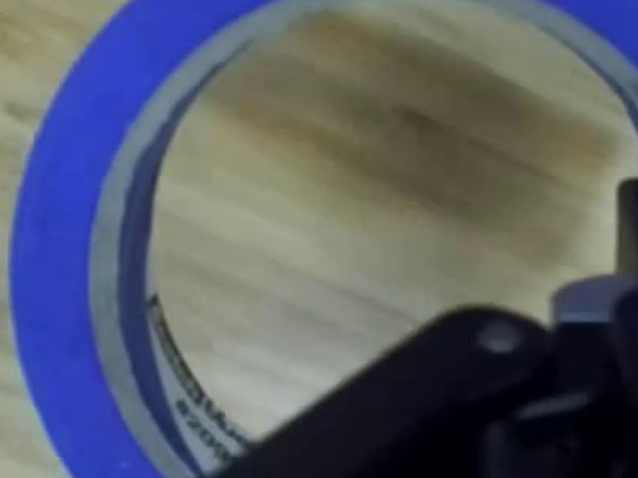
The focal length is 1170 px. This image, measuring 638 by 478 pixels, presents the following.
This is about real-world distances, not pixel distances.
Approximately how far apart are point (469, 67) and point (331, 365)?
6.6cm

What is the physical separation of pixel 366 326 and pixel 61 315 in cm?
8.9

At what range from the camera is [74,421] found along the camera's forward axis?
162mm

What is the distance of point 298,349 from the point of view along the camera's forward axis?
0.788 feet

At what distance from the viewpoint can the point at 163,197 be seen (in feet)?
0.760

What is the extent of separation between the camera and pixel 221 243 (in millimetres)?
234

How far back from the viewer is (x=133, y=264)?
167 millimetres

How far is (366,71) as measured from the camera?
0.720 ft

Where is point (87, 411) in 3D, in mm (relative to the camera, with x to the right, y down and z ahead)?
(-29, 22, 161)

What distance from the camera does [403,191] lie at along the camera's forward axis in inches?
8.93

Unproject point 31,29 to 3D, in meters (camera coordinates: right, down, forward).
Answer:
(-0.051, -0.038, 0.222)

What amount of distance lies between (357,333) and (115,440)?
0.084 m

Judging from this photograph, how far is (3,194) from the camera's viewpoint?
23.3 centimetres

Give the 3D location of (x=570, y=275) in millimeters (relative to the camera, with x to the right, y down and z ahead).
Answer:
(50, 8, 231)

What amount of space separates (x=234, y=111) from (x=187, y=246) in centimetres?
2.9

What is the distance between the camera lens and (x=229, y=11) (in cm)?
15.0
